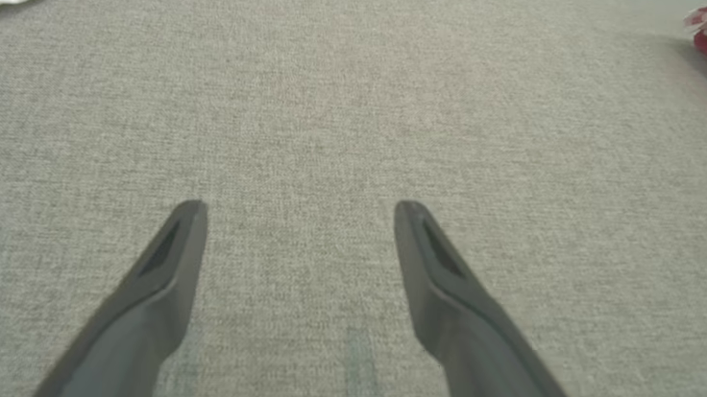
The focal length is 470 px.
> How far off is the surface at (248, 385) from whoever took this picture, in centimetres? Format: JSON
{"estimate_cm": 12.1}
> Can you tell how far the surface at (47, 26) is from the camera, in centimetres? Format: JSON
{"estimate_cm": 19.3}
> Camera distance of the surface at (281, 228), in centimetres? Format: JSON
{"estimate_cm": 15.2}
